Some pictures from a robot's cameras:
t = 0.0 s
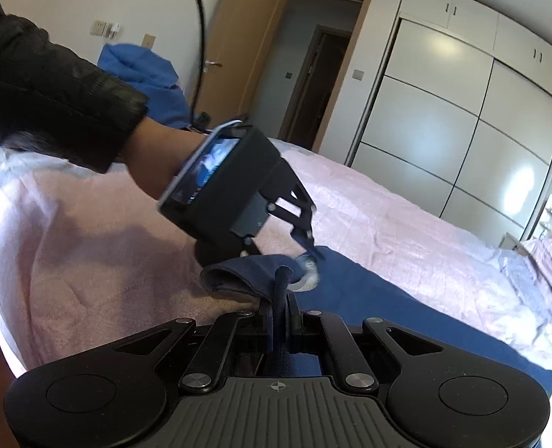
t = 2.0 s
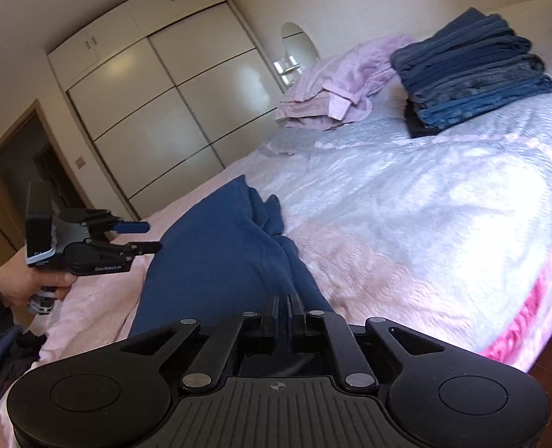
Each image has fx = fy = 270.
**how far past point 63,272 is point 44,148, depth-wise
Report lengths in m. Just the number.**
2.15

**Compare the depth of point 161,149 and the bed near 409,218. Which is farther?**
point 161,149

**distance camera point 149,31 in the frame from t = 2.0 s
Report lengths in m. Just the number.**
1.84

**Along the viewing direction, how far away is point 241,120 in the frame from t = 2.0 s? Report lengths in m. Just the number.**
2.31

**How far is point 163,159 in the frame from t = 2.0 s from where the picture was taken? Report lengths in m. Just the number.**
2.18

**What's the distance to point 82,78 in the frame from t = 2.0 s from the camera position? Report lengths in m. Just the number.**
1.76

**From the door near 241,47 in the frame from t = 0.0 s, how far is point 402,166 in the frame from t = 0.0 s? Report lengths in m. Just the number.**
1.68

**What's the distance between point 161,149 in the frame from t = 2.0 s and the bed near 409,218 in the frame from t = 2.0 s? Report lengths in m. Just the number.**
2.30

